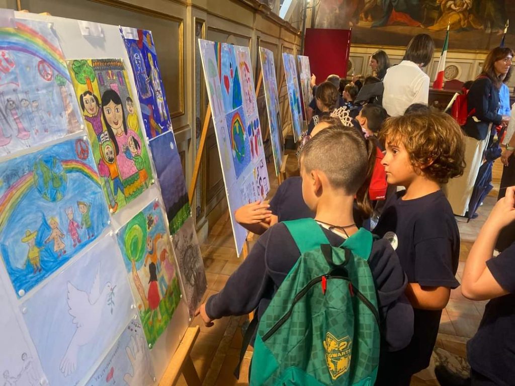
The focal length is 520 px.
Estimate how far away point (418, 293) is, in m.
1.223
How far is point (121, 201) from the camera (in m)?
1.146
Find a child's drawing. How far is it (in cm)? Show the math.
Location: (112, 128)
Endpoints: (93, 59), (131, 200)
Size in the image = √((131 − 93)² + (200 − 59)²) = 146 px
Actual size ≈ 32.4 cm
Depth = focal length × actual size ÷ size in the image = 520 × 32.4 ÷ 146 = 115.4 cm
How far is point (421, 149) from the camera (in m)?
1.315
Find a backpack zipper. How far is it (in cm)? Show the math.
Location: (306, 291)
Endpoints: (262, 336), (358, 291)
Size in the image = √((358 − 262)² + (336 − 291)²) = 106 px
Actual size ≈ 21.0 cm
Depth = focal length × actual size ÷ size in the image = 520 × 21.0 ÷ 106 = 103.0 cm
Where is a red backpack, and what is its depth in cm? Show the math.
Location: (378, 178)
Endpoints: (376, 200), (378, 147)
Size in the image = √((378 − 376)² + (200 − 147)²) = 53 px
Actual size ≈ 19.6 cm
Depth = focal length × actual size ÷ size in the image = 520 × 19.6 ÷ 53 = 192.3 cm
